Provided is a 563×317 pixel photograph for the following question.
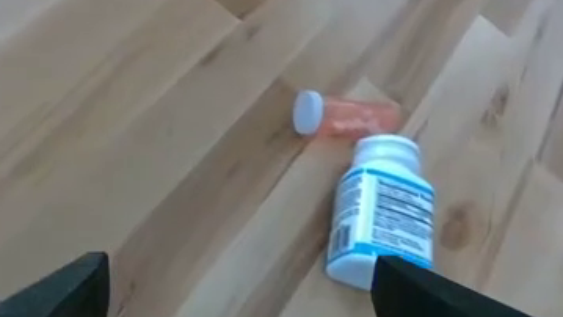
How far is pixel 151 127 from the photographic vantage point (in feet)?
0.950

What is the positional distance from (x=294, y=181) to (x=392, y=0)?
196 millimetres

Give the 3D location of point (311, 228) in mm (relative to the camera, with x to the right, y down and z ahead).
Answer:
(16, 41, 300)

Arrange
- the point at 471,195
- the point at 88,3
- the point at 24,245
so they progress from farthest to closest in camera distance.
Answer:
the point at 471,195 → the point at 88,3 → the point at 24,245

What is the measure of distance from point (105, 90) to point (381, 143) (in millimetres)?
163

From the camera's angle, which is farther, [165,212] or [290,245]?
[290,245]

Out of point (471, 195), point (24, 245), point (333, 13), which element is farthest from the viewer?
point (333, 13)

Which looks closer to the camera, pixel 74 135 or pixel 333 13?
pixel 74 135

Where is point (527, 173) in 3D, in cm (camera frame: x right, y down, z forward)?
(17.4, 1.2, 39.1)

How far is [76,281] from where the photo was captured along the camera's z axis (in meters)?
0.083

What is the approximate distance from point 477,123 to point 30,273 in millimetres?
321

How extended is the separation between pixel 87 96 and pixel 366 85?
7.55 inches

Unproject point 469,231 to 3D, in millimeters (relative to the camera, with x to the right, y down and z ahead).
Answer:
(120, 48, 345)

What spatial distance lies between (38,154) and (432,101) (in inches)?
10.76

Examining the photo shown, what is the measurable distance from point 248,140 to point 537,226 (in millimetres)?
210

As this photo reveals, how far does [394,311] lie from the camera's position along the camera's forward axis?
0.100 m

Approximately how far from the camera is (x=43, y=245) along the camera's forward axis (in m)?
0.235

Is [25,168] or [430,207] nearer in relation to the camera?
[25,168]

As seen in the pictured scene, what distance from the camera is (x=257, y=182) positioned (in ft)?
0.986

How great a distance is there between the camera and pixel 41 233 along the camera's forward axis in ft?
0.778

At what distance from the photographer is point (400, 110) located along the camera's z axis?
373 mm

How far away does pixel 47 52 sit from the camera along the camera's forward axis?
0.286m

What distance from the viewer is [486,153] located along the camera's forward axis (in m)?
0.385
